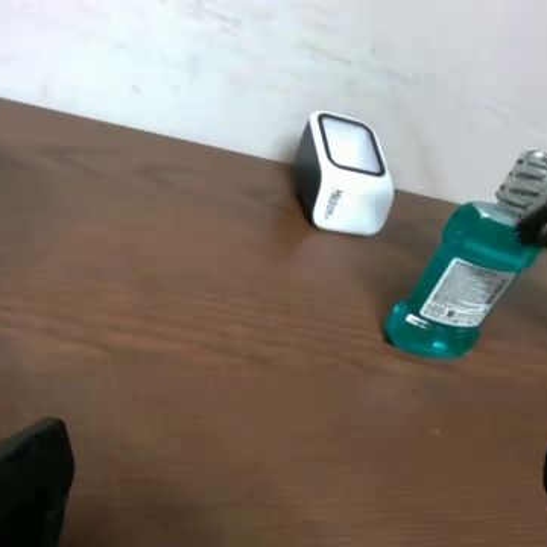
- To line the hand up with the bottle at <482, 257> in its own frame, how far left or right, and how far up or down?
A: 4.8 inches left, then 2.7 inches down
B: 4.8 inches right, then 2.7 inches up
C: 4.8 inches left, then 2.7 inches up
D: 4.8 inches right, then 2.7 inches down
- D
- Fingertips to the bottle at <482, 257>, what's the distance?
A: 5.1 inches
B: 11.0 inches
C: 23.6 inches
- B
